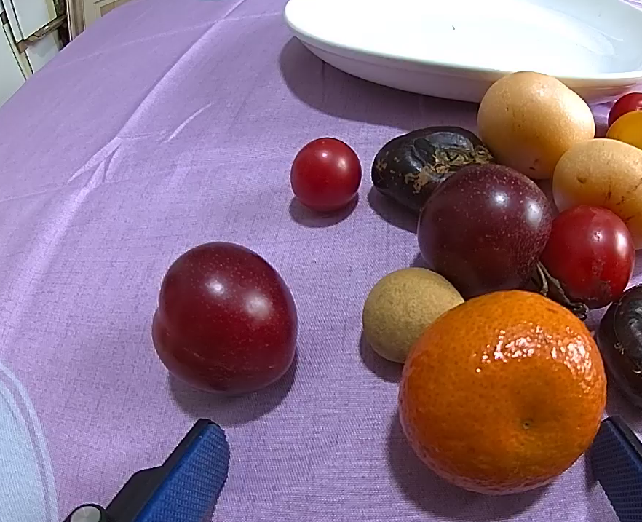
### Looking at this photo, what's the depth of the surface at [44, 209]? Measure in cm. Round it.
The depth is 22 cm.

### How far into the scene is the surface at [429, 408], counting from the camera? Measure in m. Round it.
That's 0.08 m.

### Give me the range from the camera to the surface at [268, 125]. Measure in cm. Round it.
Around 22 cm.

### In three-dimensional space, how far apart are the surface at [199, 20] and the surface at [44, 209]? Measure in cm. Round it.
28 cm

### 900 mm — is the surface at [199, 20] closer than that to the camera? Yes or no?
Yes.

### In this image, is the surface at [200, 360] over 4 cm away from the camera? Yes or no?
Yes.

